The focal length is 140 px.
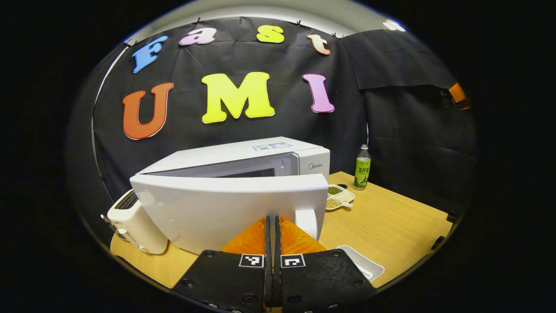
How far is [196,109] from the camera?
49.8 cm

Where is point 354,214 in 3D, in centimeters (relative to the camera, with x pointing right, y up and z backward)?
(24.0, -19.4, -34.9)

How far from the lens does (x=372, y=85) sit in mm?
645

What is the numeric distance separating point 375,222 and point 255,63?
36.13 inches

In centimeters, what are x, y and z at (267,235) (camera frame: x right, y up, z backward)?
(-0.7, -7.3, -10.0)

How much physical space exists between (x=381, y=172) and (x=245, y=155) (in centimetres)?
91.1

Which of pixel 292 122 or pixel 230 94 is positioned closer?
pixel 230 94

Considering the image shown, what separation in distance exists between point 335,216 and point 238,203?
348 mm

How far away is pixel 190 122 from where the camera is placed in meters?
0.50

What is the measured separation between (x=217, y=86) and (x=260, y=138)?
0.35m

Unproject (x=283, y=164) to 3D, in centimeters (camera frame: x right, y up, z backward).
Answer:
(1.3, -1.2, -25.7)

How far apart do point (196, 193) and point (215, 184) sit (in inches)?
0.98

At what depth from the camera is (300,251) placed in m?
0.07

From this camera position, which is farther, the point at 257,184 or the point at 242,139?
the point at 242,139

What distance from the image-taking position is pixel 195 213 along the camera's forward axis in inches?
5.12

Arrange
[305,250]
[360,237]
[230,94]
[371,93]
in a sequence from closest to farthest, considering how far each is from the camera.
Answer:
[305,250] < [360,237] < [230,94] < [371,93]

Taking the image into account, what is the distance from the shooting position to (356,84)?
71.2 centimetres

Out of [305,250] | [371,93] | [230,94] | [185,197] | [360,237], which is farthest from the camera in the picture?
[371,93]

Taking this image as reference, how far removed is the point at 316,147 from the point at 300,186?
0.542 ft

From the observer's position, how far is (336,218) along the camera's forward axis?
35.0cm

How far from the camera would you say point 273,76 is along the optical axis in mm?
615

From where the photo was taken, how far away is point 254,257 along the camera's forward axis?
0.209 feet

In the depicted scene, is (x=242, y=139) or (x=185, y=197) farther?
(x=242, y=139)
